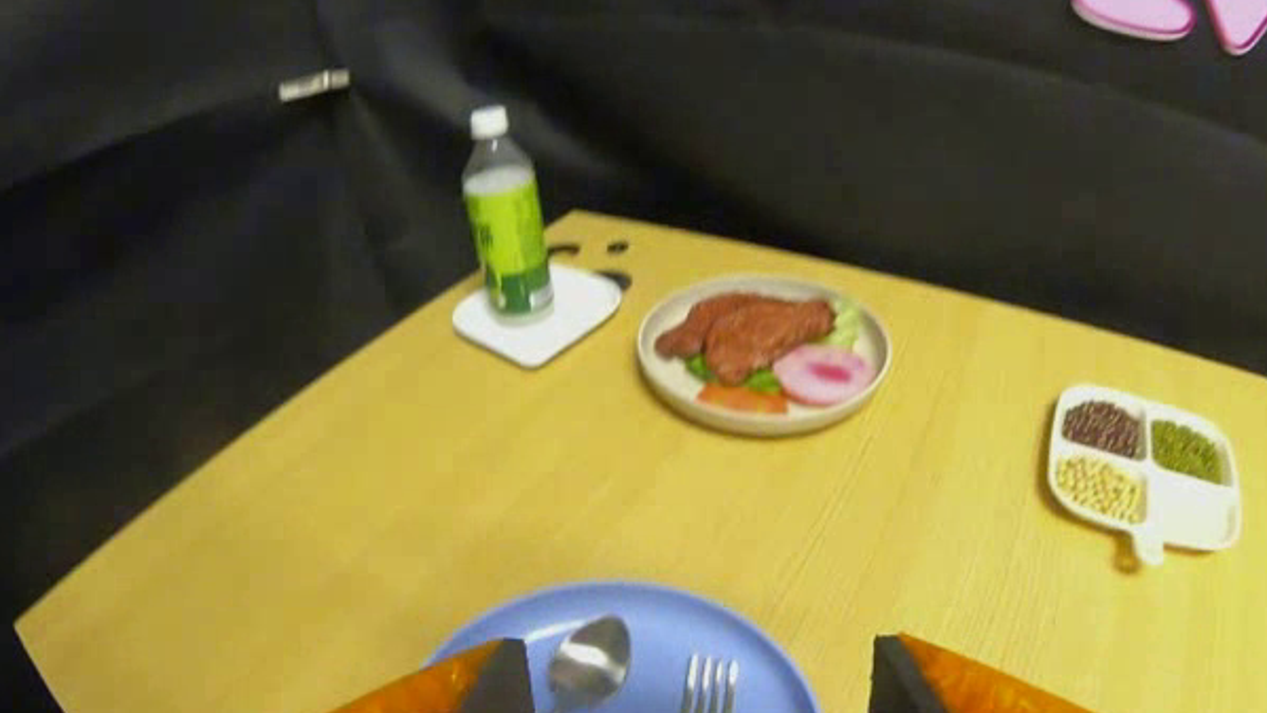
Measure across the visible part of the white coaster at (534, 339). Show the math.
Actual size ~ 15.2 cm
Opposite edges: (465, 337), (620, 294)
Size in pixels = sqrt((620 - 465)**2 + (337 - 294)**2) = 161 px
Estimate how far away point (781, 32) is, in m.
0.617
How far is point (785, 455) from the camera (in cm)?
46.7
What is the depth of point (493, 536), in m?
0.400
